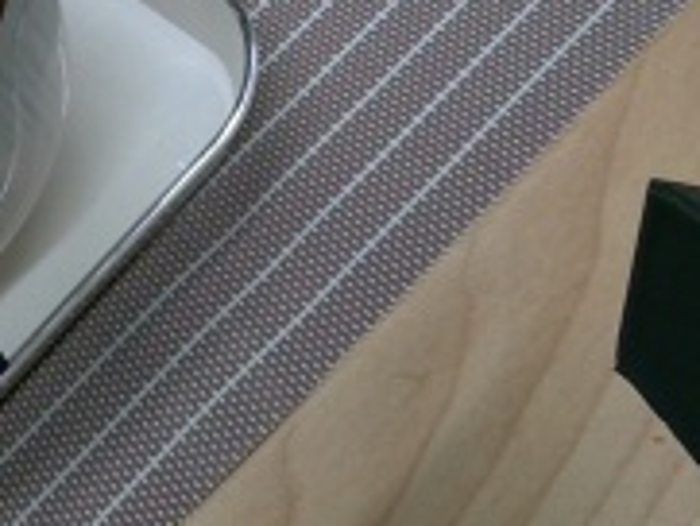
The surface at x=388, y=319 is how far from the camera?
I'd say 177 mm.
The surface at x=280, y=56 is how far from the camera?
I'd say 204 mm.
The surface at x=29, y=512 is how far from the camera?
I'd say 171 mm.
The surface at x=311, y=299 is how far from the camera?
I'd say 180 mm.
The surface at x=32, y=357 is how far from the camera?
I'd say 170 mm.
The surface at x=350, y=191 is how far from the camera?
I'd say 188 mm.
